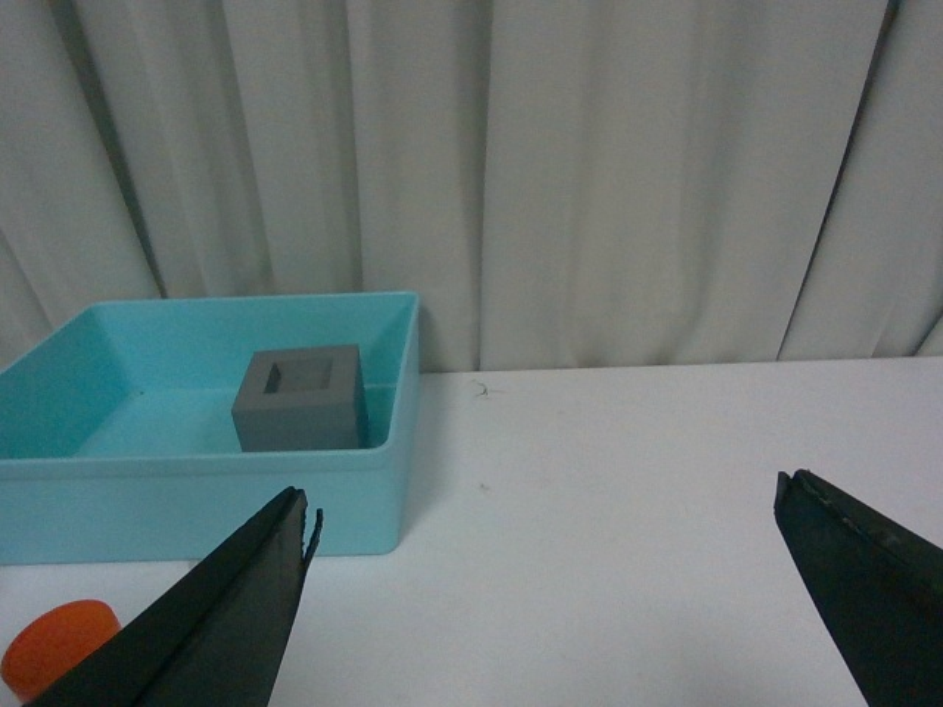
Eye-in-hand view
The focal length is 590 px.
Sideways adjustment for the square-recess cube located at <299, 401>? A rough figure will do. Left by 138 mm.
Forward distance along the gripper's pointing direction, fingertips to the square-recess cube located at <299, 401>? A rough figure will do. ~286 mm.
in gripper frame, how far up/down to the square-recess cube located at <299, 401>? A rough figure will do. Down by 175 mm.
